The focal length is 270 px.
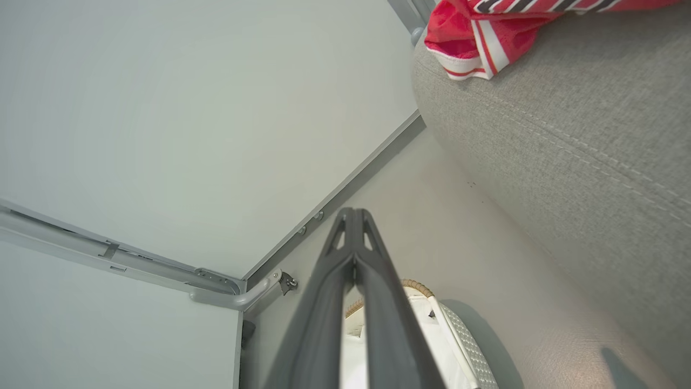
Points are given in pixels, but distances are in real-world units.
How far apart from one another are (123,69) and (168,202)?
14.31 inches

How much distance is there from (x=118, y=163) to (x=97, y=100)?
16.4 centimetres

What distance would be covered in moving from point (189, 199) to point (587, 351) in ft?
3.08

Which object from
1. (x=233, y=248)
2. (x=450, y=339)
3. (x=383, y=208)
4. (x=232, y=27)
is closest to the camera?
(x=450, y=339)

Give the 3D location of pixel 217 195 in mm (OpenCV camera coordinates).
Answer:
(-387, -57, 790)

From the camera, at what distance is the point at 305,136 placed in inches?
28.47

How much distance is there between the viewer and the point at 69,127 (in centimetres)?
57.8

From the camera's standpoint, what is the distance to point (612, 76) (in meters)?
0.15

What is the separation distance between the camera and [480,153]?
276 millimetres

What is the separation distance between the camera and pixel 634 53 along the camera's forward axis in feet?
0.46

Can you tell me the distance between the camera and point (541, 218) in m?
0.23

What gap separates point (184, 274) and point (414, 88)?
37.84 inches

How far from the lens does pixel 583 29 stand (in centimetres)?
16.7

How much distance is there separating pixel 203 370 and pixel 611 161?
3.068ft

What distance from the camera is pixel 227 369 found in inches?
30.68

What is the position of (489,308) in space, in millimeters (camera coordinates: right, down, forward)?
(255, 169, 467)

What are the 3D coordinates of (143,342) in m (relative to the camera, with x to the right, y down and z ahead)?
(-0.531, 0.334, 0.668)

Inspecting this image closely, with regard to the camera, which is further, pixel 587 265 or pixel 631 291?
pixel 587 265

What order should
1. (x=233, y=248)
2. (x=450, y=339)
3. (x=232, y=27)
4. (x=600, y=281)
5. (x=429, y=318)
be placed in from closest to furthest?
1. (x=600, y=281)
2. (x=450, y=339)
3. (x=429, y=318)
4. (x=232, y=27)
5. (x=233, y=248)

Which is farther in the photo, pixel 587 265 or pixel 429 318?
pixel 429 318

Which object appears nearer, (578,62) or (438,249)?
(578,62)

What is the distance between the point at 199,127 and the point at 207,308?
58.0cm

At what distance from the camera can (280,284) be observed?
902 mm
